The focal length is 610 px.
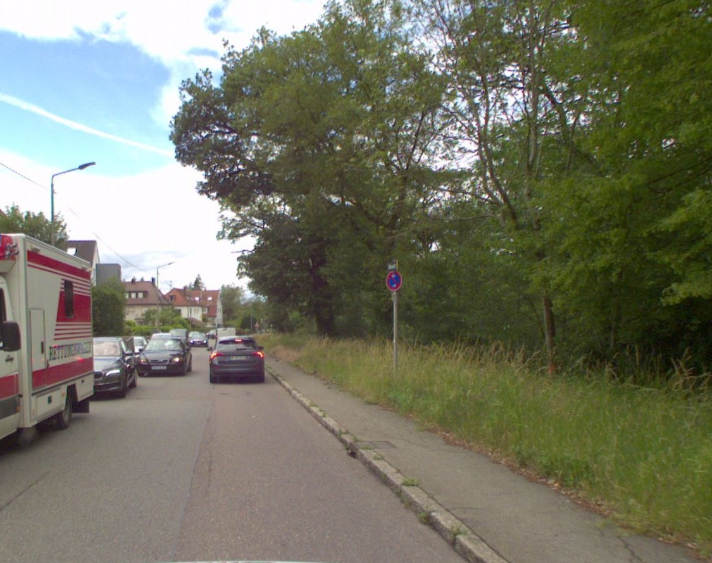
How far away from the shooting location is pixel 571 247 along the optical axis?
12.1m

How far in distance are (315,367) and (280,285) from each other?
13610 mm

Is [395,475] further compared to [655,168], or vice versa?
[655,168]

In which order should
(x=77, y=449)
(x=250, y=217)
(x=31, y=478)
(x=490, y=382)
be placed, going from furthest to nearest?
(x=250, y=217), (x=490, y=382), (x=77, y=449), (x=31, y=478)

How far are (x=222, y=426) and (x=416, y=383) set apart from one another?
350 centimetres

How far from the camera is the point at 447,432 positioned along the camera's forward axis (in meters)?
8.98

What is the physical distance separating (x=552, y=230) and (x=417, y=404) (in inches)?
178

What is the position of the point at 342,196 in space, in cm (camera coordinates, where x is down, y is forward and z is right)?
(-326, 2490, -74)

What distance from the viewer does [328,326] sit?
36.3m

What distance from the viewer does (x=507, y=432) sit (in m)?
7.25

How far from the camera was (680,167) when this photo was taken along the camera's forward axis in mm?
11711

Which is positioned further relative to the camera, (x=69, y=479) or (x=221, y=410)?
(x=221, y=410)

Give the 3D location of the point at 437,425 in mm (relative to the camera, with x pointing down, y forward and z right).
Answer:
(2099, 9356, 1107)

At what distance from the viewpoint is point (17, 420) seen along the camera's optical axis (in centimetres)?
686

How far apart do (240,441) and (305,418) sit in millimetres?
2720

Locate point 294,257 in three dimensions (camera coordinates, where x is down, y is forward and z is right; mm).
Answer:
(-1279, 33985, -3563)

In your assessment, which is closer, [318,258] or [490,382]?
[490,382]

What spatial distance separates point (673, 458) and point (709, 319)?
30.7ft

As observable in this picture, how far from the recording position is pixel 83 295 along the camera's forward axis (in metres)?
10.1

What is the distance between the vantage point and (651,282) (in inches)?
429

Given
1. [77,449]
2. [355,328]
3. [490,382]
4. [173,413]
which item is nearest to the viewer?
[77,449]

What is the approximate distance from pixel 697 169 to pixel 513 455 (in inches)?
247

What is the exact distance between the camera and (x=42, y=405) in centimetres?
752
